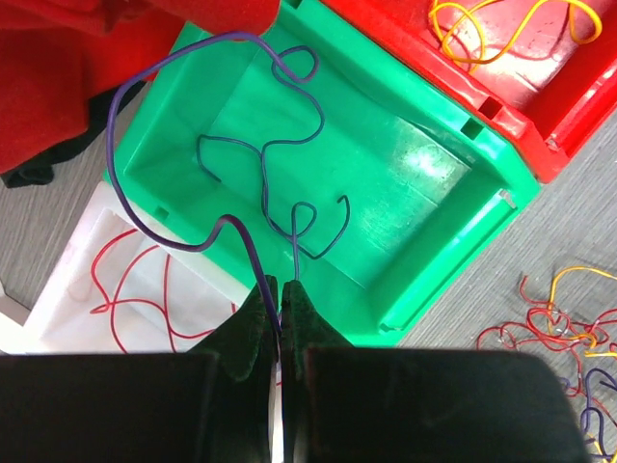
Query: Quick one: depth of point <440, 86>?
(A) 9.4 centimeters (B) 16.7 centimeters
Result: B
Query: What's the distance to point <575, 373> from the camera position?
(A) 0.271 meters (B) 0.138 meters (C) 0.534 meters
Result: A
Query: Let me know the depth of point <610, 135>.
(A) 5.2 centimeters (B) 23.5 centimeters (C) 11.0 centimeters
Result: B
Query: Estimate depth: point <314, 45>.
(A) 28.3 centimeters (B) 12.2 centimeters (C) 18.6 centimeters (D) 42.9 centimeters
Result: C
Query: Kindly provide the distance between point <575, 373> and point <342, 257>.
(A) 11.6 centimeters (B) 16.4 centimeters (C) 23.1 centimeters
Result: B
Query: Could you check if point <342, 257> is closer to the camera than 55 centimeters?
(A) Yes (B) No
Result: A
